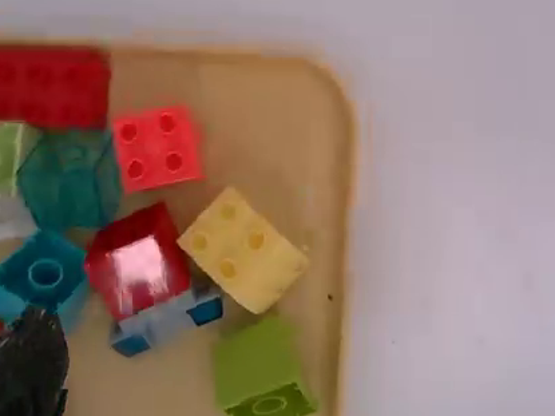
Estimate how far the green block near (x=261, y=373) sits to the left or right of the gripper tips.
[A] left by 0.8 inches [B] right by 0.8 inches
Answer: A
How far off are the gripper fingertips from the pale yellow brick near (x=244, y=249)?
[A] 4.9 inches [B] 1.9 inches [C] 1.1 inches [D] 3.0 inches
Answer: A
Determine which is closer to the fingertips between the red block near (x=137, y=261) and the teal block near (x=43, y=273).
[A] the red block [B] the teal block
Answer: A
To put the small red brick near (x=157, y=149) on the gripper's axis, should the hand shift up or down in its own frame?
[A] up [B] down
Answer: B
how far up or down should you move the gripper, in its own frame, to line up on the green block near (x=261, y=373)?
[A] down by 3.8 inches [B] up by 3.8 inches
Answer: A
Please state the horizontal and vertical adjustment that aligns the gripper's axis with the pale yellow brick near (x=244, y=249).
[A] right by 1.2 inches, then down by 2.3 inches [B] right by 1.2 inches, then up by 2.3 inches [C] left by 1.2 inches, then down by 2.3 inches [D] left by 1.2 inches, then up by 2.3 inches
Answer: C
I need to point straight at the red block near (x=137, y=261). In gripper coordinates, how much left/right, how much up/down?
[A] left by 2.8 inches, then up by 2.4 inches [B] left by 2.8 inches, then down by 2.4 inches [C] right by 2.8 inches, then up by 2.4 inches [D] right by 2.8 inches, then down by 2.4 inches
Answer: B
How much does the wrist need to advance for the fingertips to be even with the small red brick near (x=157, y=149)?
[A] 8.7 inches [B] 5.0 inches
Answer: B
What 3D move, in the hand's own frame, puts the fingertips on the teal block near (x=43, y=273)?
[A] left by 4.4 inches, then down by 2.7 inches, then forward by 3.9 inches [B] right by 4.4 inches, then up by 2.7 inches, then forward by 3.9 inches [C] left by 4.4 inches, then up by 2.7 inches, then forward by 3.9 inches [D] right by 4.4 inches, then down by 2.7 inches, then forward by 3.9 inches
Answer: A
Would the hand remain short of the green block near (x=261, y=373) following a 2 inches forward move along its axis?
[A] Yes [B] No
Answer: A
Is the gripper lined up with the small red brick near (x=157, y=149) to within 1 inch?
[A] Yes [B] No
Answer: B
